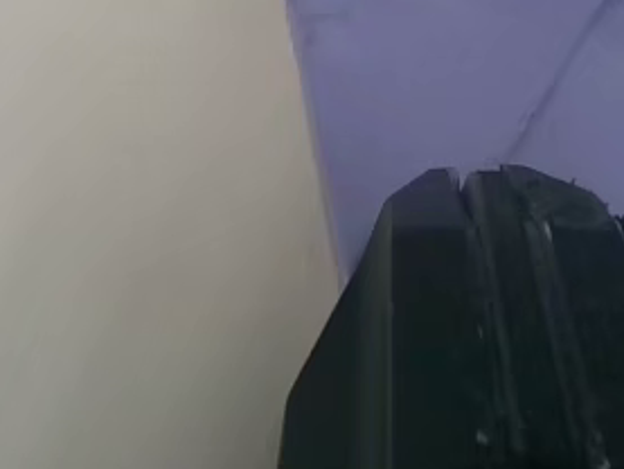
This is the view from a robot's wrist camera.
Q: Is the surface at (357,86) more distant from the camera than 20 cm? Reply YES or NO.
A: NO.
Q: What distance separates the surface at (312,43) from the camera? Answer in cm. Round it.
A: The camera is 11 cm from the surface at (312,43).
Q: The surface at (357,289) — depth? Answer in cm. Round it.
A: 7 cm or so.
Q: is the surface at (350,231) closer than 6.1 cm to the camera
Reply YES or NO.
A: NO.
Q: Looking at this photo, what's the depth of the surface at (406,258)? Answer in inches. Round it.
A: Depth: 3 in.
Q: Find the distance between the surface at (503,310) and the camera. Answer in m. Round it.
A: The depth is 0.07 m.
